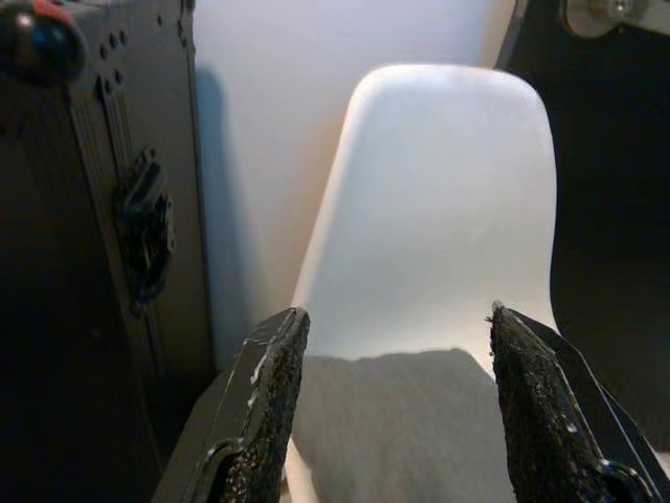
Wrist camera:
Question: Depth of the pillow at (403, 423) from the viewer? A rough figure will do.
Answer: The depth is 40 cm.

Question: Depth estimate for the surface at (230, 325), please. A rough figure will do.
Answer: Maybe 85 cm.

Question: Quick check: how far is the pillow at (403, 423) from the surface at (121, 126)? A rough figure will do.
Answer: That's roughly 34 cm.

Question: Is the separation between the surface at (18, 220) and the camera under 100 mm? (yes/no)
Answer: no

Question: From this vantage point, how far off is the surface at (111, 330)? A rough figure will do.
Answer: It's roughly 30 cm from the lens.

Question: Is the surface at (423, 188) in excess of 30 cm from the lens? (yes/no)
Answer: yes

